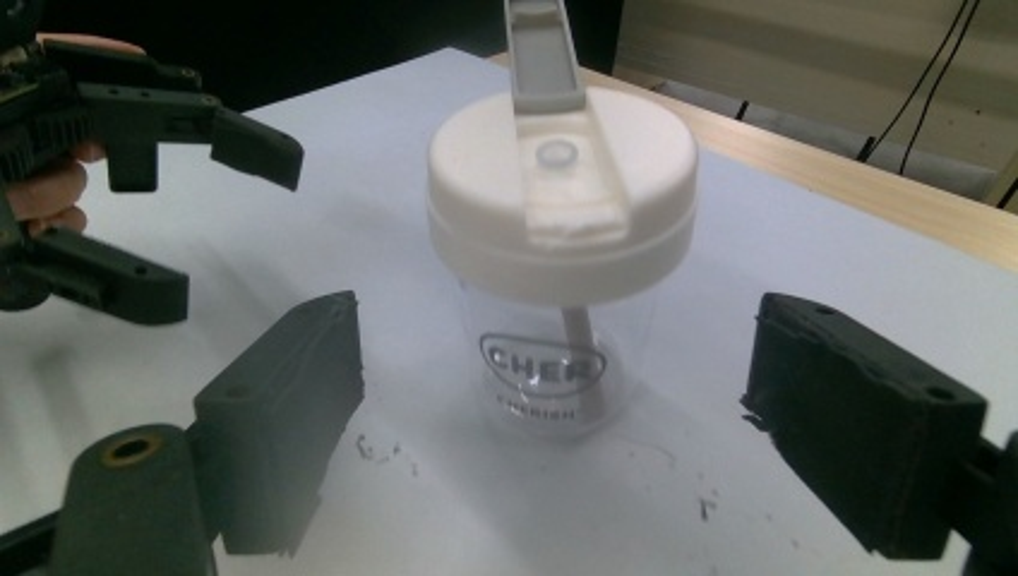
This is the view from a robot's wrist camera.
Range to the white lid (m)?
0.132 metres

gripper aperture needed for the white lid (m)?
0.072 metres

